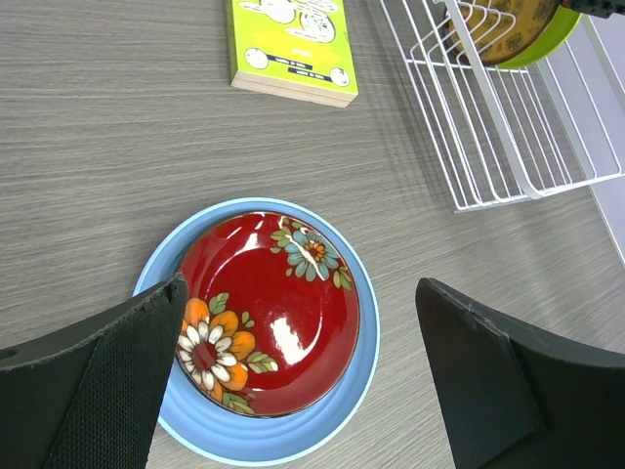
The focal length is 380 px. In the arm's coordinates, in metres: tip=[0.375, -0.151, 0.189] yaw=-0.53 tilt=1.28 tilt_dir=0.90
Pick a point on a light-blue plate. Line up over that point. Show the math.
Light-blue plate: at (227, 437)
Spot straight below the gripper: (214, 330)
Error right in the image: about 0.016 m
Error up in the image: about -0.072 m
Image right, in the arm's axes = (cos(yaw), sin(yaw)) = (cos(-0.53), sin(-0.53)) = (0.863, -0.506)
Image up, in the arm's axes = (-sin(yaw), cos(yaw)) = (0.506, 0.863)
Move = error right * image right + error up * image up = 0.016 * (0.863, -0.506) + (-0.072) * (0.506, 0.863) = (-0.023, -0.070) m
New position = tip + move = (0.375, -0.151) + (-0.023, -0.070) = (0.352, -0.221) m
Distance to move = sqrt((-0.023)^2 + (-0.070)^2) = 0.074 m
Already lined up (within 0.02 m)? 0.074 >= 0.02, so no
